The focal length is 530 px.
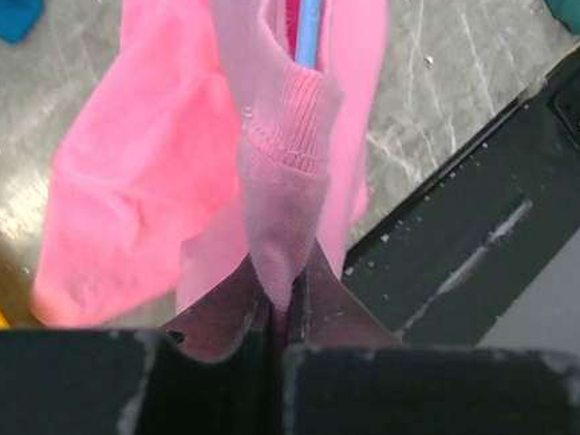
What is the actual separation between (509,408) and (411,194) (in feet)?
1.300

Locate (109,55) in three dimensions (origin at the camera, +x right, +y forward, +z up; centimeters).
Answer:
(-12.5, 36.0, 11.2)

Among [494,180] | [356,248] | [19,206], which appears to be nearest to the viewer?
[19,206]

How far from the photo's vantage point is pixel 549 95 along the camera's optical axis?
0.452m

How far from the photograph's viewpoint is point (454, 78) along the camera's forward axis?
1.409 ft

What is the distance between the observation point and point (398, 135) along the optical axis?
1.358 ft

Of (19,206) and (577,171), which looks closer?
(19,206)

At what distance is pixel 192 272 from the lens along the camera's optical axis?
353mm

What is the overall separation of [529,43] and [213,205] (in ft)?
1.044

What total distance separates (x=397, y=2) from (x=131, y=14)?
0.210 metres

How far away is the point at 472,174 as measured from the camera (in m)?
0.427

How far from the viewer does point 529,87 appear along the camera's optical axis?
449mm

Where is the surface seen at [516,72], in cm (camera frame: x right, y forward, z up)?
(20.0, 44.6, 12.8)

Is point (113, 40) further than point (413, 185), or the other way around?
point (413, 185)

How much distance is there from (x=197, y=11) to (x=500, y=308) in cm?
33.3

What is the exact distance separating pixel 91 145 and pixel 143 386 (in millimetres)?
346

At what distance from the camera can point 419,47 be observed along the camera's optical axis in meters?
0.423

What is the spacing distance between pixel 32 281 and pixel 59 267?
0.020 meters

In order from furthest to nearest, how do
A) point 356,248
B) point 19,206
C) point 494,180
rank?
point 494,180, point 356,248, point 19,206

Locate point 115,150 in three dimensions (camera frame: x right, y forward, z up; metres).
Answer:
(-0.118, 0.359, 0.046)

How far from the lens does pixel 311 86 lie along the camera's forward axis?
0.090m

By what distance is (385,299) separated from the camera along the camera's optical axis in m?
0.403

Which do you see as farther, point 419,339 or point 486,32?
point 486,32
